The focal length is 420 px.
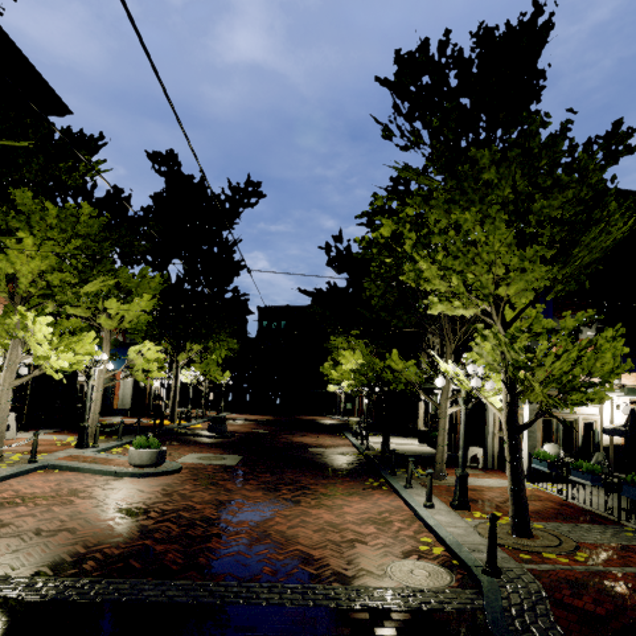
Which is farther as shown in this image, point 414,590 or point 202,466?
point 202,466

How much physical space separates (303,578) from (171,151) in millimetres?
26510

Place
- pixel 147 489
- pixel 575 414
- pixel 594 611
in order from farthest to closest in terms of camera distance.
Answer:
pixel 575 414, pixel 147 489, pixel 594 611

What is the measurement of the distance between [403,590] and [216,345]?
23.9 meters

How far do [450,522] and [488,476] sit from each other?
6.82 metres

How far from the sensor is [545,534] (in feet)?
25.3

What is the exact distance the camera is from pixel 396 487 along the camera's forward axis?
448 inches

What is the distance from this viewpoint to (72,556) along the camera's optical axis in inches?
244

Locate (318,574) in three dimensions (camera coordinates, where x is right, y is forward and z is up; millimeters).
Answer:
(14, 5867, -3757)

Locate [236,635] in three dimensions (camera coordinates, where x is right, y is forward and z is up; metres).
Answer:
(-0.86, 4.27, -3.39)

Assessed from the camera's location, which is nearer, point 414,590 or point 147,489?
point 414,590

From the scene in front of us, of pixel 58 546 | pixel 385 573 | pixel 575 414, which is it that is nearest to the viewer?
pixel 385 573

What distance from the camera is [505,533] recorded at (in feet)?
25.2

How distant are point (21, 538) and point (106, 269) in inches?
374

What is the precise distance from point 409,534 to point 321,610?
351cm

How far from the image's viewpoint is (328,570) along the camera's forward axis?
19.7 ft

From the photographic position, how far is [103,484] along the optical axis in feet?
34.9

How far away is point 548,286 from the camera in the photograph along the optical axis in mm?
7603

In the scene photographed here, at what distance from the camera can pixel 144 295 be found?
58.9ft

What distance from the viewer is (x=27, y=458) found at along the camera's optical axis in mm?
12834

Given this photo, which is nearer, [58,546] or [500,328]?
[58,546]

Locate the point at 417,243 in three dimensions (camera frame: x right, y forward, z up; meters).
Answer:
(2.07, 8.74, 1.49)

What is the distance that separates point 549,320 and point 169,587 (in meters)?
8.26
